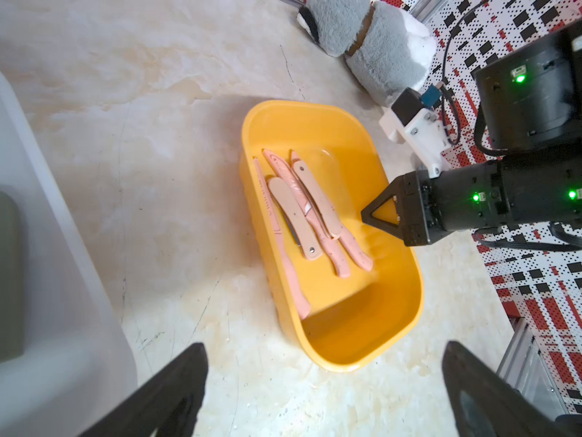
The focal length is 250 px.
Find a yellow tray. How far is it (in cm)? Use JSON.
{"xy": [367, 308], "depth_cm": 30.1}
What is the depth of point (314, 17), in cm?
39.2
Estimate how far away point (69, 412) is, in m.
0.149
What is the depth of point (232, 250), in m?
0.236
